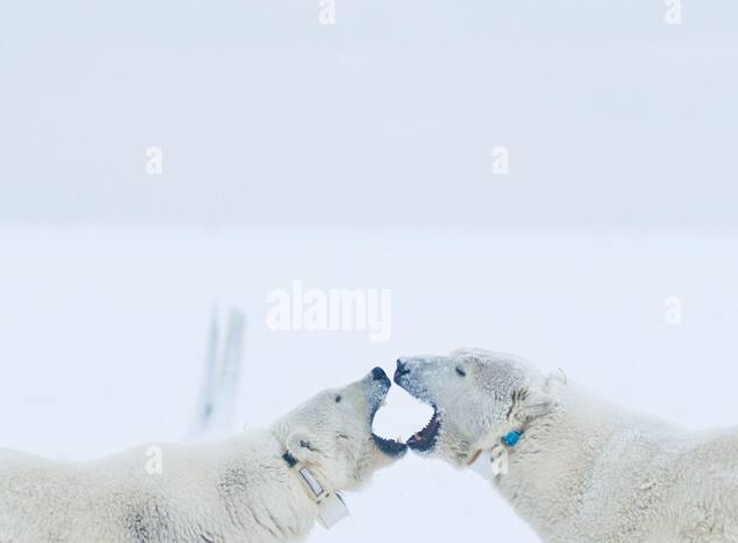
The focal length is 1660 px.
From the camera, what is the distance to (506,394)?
26.5 ft

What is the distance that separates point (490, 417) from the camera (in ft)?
26.4

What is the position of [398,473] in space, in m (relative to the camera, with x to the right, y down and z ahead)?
(0.32, 2.18, 17.82)

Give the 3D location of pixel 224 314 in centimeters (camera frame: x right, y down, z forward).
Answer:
(-217, 64, 2477)

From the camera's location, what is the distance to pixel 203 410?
2030 centimetres

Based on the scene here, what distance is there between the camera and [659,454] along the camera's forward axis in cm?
751

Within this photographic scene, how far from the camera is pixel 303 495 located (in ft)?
26.1

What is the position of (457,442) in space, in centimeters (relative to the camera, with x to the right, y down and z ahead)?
(44, 84, 817)

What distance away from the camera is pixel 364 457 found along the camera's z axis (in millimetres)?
8166

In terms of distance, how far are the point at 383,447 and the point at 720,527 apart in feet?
6.15

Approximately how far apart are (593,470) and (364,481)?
47.3 inches

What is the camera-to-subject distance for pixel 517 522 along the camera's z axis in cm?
1610

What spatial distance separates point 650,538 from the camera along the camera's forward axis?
23.5ft

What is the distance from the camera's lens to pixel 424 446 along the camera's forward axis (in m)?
8.21
